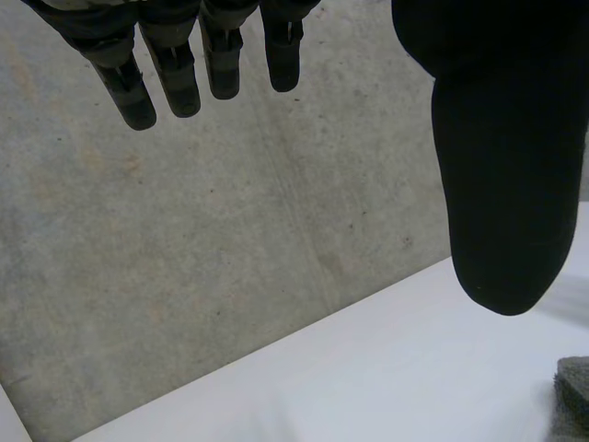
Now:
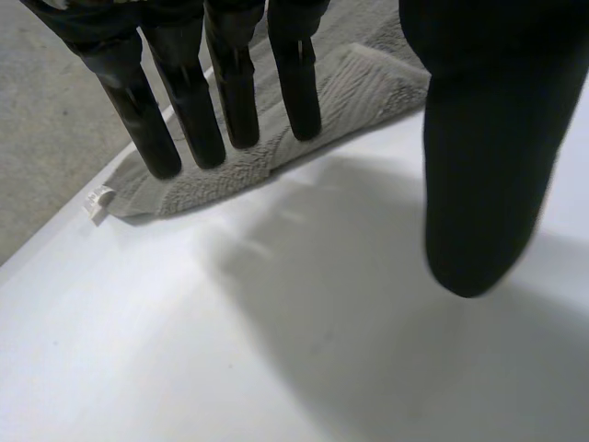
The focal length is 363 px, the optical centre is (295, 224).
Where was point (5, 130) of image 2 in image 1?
[147, 269]
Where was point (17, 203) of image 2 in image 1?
[131, 328]
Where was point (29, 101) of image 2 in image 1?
[172, 250]
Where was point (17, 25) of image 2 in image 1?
[186, 193]
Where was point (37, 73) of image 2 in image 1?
[186, 229]
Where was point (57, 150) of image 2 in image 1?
[178, 292]
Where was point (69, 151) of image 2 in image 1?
[186, 294]
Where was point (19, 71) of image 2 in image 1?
[174, 226]
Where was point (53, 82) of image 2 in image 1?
[195, 238]
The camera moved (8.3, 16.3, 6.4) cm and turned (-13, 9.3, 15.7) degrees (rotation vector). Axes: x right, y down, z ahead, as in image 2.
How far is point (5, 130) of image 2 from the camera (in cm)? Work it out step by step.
Same point in image 1: (147, 269)
Lens distortion: small
With the camera's turn undone = (147, 269) rotated by (13, -9.3, -15.7) degrees = (84, 237)
Disparity in y = 237 - 130 = 107 px
Pixels from centre = 237 - 224 = 13 px
Depth = (focal length * move down - pixels from centre * move ahead) / disparity = (363 * 16.3 - 13 * 6.4) / 107 = (5916.9 - 83.2) / 107 = 5833.7 / 107 = 54.5 cm
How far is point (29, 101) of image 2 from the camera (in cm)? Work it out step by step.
Same point in image 1: (172, 250)
Lens distortion: small
With the camera's turn undone = (172, 250) rotated by (13, -9.3, -15.7) degrees = (104, 210)
Disparity in y = 210 - 101 = 109 px
Pixels from centre = 210 - 224 = -14 px
Depth = (focal length * move down - pixels from centre * move ahead) / disparity = (363 * 16.3 - (-14) * 6.4) / 109 = (5916.9 - (-89.6)) / 109 = 6006.5 / 109 = 55.1 cm
